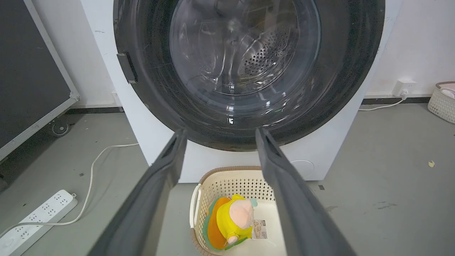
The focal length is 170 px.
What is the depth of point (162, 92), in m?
0.386
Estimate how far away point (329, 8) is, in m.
0.296
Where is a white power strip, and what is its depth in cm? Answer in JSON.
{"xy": [60, 209], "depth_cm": 58.1}
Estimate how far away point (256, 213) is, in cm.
55.0
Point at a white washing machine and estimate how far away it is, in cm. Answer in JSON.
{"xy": [234, 66], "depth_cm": 41.6}
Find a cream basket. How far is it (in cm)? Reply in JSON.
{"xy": [226, 181], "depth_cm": 54.5}
